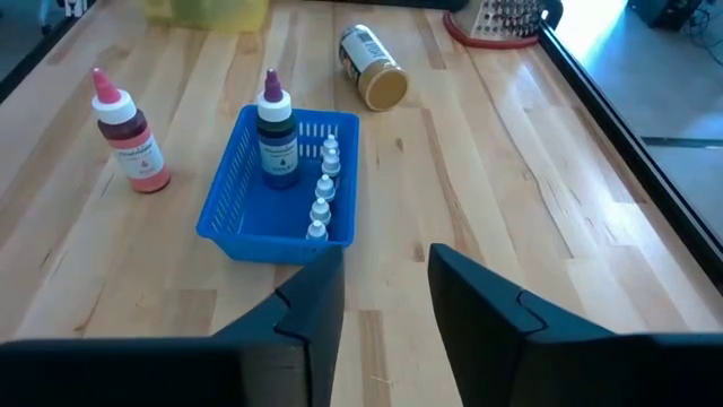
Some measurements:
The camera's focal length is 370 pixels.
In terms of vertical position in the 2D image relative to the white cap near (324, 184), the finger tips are further down.
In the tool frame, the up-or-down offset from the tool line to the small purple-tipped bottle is 0.5 inches up.
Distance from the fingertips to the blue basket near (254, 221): 9.9 inches.
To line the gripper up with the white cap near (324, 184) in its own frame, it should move 1.6 inches left and 1.6 inches down.
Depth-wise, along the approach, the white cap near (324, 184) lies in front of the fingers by 8.2 inches.
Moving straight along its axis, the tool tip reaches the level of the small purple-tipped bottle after 8.3 inches.
